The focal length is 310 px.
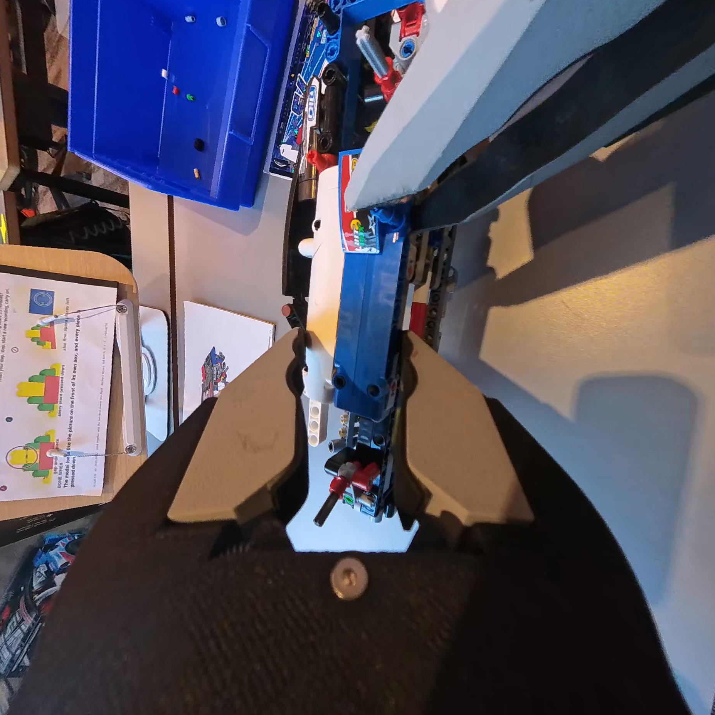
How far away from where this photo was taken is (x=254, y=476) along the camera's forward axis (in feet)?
0.227

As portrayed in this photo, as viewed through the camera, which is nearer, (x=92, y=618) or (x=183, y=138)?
(x=92, y=618)

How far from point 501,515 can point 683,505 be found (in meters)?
0.167

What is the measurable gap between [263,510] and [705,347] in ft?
0.671

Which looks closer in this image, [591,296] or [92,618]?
[92,618]

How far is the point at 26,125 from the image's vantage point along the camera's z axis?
46.86 inches

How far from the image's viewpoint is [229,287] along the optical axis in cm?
38.4

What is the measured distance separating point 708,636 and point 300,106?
17.76 inches

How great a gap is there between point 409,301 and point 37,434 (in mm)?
507

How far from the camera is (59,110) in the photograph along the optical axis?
1295 millimetres

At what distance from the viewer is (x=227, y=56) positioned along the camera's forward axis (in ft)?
1.157

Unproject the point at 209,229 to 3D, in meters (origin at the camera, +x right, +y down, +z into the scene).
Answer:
(-0.192, -0.166, 0.403)

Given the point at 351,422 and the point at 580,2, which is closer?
the point at 580,2

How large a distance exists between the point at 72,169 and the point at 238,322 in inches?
152.47

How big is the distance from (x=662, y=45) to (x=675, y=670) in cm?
26.5

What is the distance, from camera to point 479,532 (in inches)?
2.38

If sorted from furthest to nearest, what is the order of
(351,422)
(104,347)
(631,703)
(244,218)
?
(104,347) > (244,218) > (351,422) > (631,703)

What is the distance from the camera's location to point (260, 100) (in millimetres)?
286

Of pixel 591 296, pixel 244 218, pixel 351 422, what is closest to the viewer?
pixel 351 422

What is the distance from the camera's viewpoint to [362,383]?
127mm

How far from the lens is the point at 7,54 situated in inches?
43.47

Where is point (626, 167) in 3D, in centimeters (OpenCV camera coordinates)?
(13.7, -9.6, 16.1)

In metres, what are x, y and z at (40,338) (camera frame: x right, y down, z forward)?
(-0.401, -0.023, 0.388)
